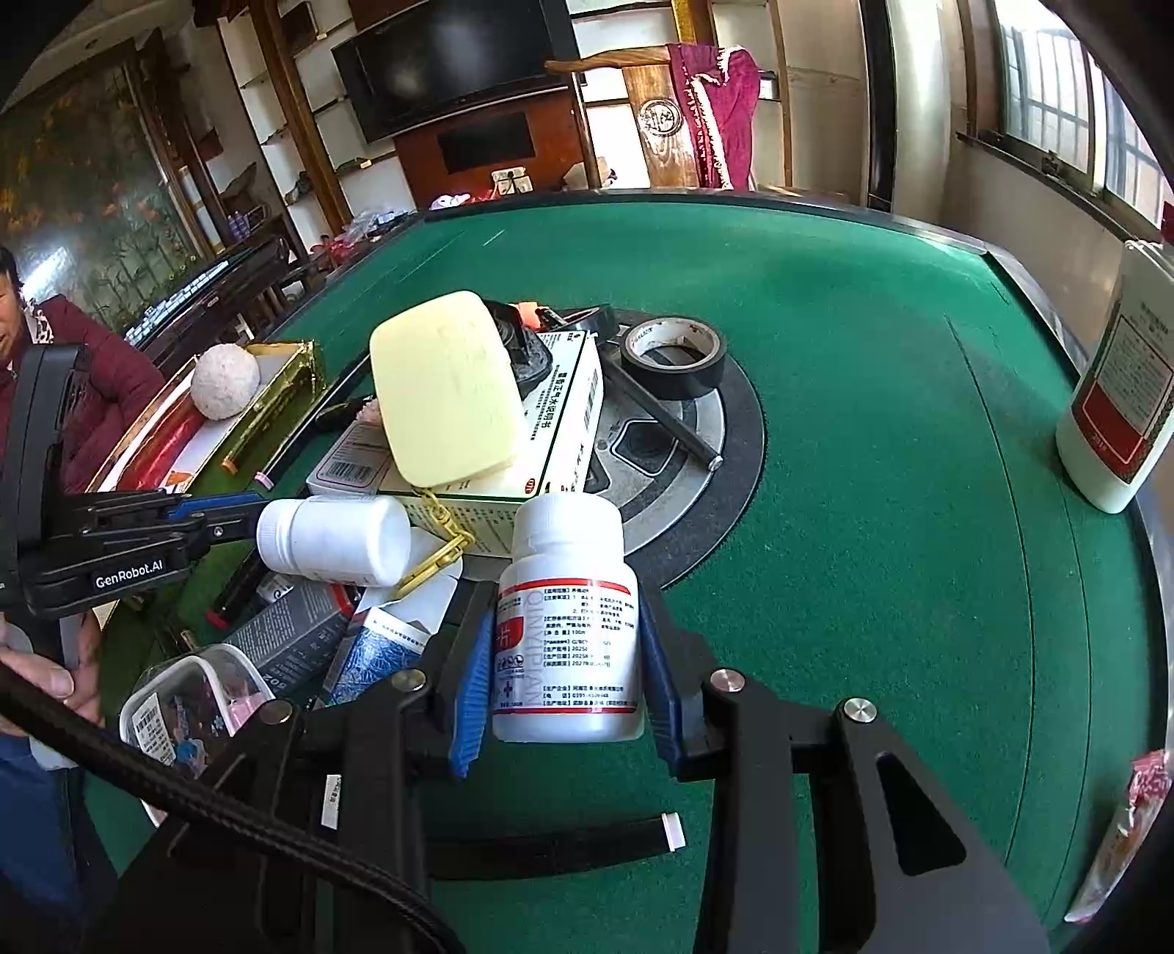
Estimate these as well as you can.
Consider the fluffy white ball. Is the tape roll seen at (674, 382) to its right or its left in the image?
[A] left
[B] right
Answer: B
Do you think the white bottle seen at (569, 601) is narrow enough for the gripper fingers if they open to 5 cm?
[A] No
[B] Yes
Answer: B
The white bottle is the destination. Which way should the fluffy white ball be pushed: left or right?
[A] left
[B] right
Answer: B
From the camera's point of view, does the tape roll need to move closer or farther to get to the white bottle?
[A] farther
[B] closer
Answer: B
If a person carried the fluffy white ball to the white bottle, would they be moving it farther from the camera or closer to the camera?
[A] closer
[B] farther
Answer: A
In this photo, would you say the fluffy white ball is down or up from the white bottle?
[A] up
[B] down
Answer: A
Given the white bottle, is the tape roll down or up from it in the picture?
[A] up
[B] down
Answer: A
